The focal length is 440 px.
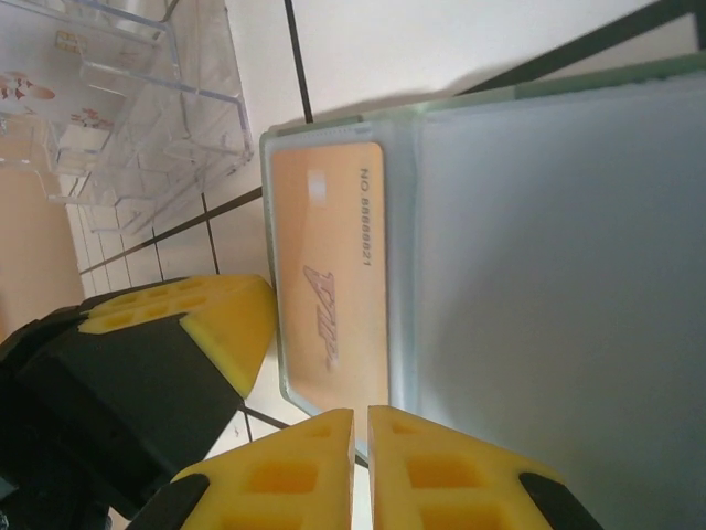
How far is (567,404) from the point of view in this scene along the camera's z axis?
0.266 ft

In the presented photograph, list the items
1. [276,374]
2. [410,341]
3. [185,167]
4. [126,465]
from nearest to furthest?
[410,341]
[126,465]
[276,374]
[185,167]

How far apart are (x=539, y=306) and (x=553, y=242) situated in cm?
1.3

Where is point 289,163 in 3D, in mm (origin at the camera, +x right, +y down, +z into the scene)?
(-19, -33, 134)

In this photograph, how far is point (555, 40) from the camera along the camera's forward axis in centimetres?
7.8

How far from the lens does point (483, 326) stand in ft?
0.304

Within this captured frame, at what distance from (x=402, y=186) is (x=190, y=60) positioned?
15.1cm

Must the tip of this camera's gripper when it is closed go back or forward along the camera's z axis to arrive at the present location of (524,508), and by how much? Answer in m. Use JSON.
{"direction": "back", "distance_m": 0.038}

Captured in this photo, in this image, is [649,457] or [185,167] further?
[185,167]

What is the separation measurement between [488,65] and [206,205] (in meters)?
0.160

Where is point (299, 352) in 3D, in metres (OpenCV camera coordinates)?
(-0.018, 0.028, 0.150)

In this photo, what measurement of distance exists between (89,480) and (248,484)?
10.1cm

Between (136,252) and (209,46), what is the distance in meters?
0.207

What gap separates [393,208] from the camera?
104mm

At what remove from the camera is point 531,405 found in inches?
3.43

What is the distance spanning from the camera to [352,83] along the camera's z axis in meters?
0.120

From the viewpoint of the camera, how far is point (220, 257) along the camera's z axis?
8.38 inches

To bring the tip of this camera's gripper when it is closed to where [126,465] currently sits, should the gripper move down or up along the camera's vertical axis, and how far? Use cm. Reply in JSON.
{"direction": "down", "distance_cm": 2.6}

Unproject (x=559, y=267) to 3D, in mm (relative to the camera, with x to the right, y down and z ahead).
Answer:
(37, 0, 78)

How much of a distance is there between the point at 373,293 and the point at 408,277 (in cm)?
1.2

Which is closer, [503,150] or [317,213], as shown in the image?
[503,150]

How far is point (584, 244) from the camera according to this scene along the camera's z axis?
74 mm

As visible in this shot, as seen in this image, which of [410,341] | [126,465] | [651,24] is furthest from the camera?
[126,465]

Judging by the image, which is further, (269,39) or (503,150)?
(269,39)

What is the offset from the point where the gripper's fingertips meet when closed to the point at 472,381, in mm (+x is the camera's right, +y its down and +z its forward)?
(25, -9, 4)

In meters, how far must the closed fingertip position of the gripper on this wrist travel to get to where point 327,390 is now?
0.048

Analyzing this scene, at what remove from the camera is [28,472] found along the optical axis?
114 millimetres
